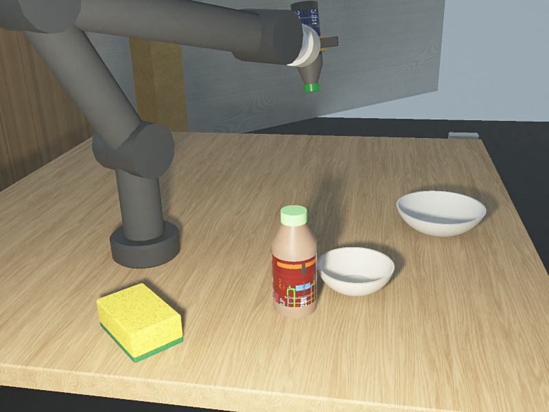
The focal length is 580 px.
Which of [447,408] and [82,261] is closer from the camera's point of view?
[447,408]

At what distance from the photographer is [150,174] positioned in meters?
0.77

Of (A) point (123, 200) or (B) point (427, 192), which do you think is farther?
(B) point (427, 192)

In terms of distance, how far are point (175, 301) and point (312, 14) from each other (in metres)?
0.59

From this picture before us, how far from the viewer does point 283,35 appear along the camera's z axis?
807 millimetres

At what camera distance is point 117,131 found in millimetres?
732

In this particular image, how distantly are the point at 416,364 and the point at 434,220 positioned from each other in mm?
362

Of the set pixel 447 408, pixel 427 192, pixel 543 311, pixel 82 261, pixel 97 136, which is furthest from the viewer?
pixel 427 192

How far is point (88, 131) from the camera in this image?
2762 millimetres

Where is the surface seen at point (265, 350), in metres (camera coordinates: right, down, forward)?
(-0.010, 0.157, 0.632)

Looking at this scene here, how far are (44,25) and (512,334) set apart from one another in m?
0.60

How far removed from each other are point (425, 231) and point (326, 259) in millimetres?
182

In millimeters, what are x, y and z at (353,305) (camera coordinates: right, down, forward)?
(96, 122, 709)

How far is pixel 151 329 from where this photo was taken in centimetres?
61.6

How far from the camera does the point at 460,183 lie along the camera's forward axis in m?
1.08

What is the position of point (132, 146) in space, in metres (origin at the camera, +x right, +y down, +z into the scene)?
(-0.180, -0.075, 0.734)

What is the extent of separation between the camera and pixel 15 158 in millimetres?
2426

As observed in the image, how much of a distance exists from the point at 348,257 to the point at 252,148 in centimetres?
58.7

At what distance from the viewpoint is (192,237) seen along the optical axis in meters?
0.90

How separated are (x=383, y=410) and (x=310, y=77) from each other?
0.67 m

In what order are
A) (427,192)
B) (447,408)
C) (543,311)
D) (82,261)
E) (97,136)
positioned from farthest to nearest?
(427,192)
(82,261)
(97,136)
(543,311)
(447,408)

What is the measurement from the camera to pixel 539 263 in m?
0.79
